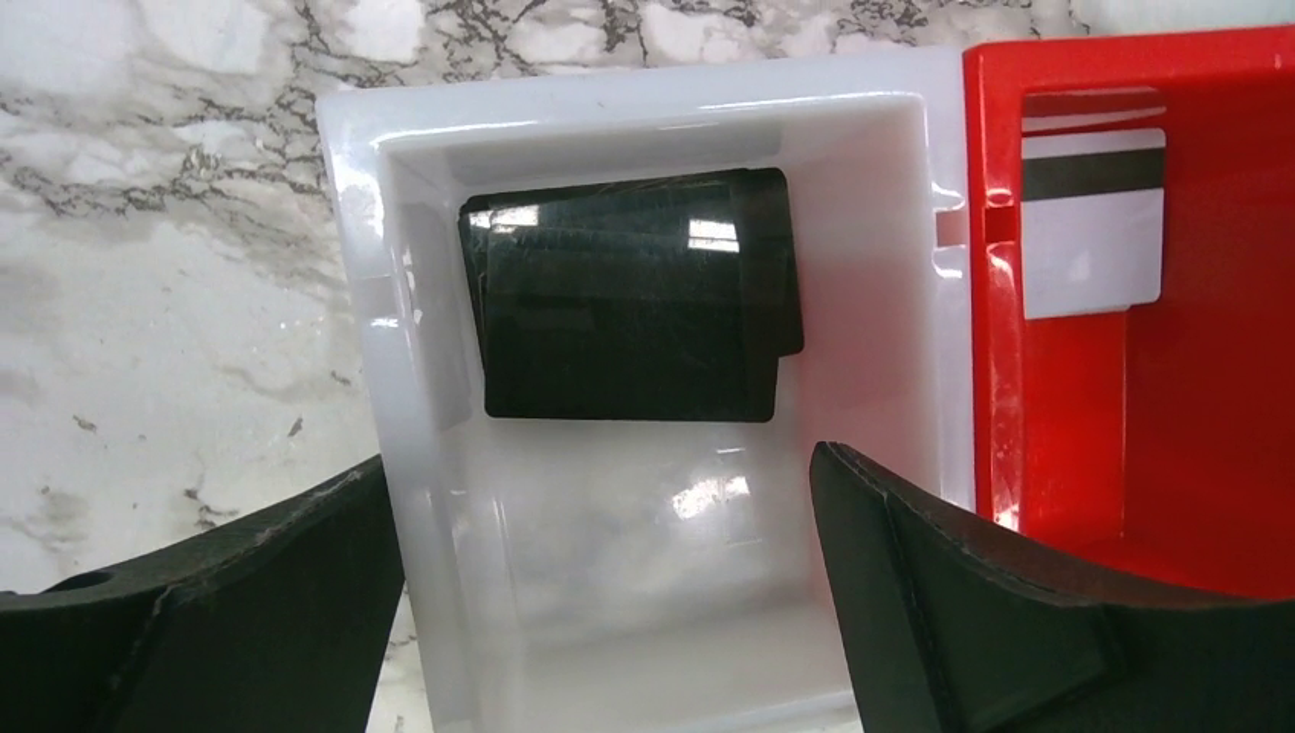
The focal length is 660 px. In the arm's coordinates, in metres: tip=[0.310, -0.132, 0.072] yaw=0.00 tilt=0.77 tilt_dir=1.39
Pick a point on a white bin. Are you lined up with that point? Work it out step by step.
White bin: pixel (642, 581)
Going straight down, the gripper lands at: (596, 411)
Offset right in the picture ≈ 0.014 m
Offset up in the picture ≈ -0.058 m
Picture right, in the arm's axes = (cos(yaw), sin(yaw)) = (cos(0.00), sin(0.00)) = (1.000, 0.000)
Picture up, in the arm's axes = (-sin(yaw), cos(yaw)) = (0.000, 1.000)
Move = offset right × picture right + offset up × picture up = 0.014 × (1.000, 0.000) + (-0.058) × (0.000, 1.000) = (0.014, -0.058) m
Target = tip + move = (0.310, -0.132) + (0.014, -0.058) = (0.324, -0.190) m
Length of the move = √(0.014² + (-0.058)²) = 0.060 m
Lined up (within 0.02 m)? 0.060 ≥ 0.02, so no
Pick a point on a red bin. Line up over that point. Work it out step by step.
Red bin: pixel (1208, 426)
Going straight down, the gripper lands at: (596, 411)
Offset right in the picture ≈ 0.192 m
Offset up in the picture ≈ -0.006 m
Picture right, in the arm's axes = (cos(yaw), sin(yaw)) = (cos(0.00), sin(0.00)) = (1.000, 0.000)
Picture up, in the arm's axes = (-sin(yaw), cos(yaw)) = (0.000, 1.000)
Move = offset right × picture right + offset up × picture up = 0.192 × (1.000, 0.000) + (-0.006) × (0.000, 1.000) = (0.192, -0.006) m
Target = tip + move = (0.310, -0.132) + (0.192, -0.006) = (0.502, -0.138) m
Length of the move = √(0.192² + (-0.006)²) = 0.192 m
Lined up before moving (within 0.02 m)? 0.192 ≥ 0.02, so no
